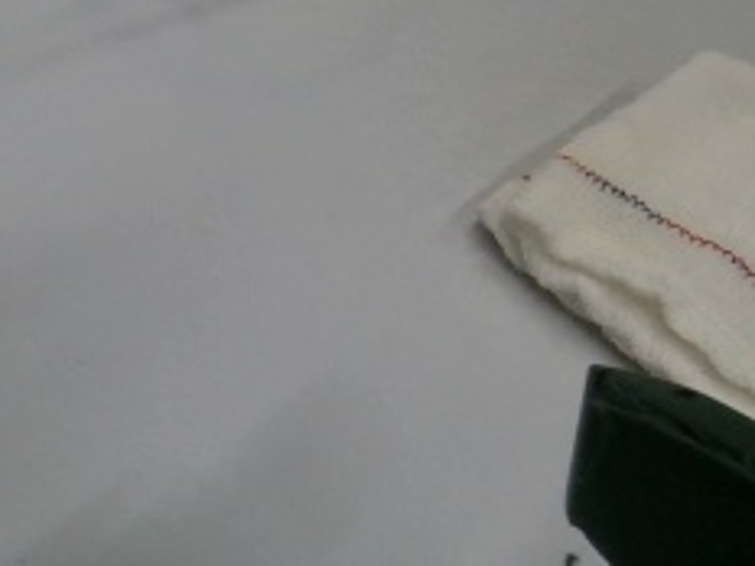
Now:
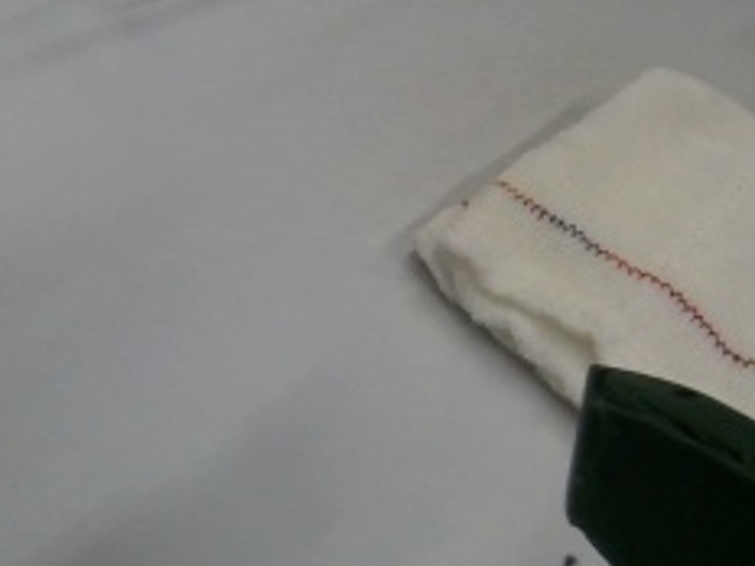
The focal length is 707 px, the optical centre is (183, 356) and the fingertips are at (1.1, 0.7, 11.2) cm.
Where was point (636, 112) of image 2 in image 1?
[689, 92]
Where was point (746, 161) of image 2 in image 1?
out of view
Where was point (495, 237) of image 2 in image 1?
[560, 207]
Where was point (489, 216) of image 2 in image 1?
[553, 186]
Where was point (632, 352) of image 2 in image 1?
[699, 314]
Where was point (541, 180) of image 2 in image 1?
[602, 154]
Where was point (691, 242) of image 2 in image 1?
[749, 213]
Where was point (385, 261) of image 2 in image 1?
[449, 232]
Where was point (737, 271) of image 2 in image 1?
out of view
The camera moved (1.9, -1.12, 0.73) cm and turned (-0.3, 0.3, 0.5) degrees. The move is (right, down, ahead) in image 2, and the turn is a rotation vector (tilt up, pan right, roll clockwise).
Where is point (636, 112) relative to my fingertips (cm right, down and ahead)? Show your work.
Same point in image 1: (689, 92)
Lens distortion: small
Corrected for the turn = (689, 92) rotated by (0.3, -0.3, -0.5) degrees = (682, 84)
Shift in x = 682 - 636 = 46 px
Pixels from centre = 682 - 183 = 499 px
Depth = (focal length * move right - pixels from centre * move ahead) / shift = (707 * 1.9 - 499 * 0.73) / 46 = (1343.3 - 364.27) / 46 = 979.03 / 46 = 21.3 cm
Right of the camera = (x - centre x) * depth / focal length = (636 - 183) * 21.3 / 707 = 13.6 cm
Down from the camera = (y - centre y) * depth / focal length = (112 - 356) * 21.3 / 707 = -7.4 cm
Offset = (right, down, depth) - fingertips = (13.6, -7.4, 21.3) - (1.1, 0.7, 11.2) = (12.5, -8.1, 10.1) cm
Between the fingers? no
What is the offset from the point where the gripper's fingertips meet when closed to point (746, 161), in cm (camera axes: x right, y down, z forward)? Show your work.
Same point in image 1: out of view, so can't triangulate
Depth by eye ~ 20.5 cm
Right of the camera ~ 16.5 cm
Down from the camera ~ -5.7 cm
Offset = (right, down, depth) - fingertips = (16.5, -5.7, 20.5) - (1.1, 0.7, 11.2) = (15.4, -6.4, 9.3) cm
Between the fingers? no
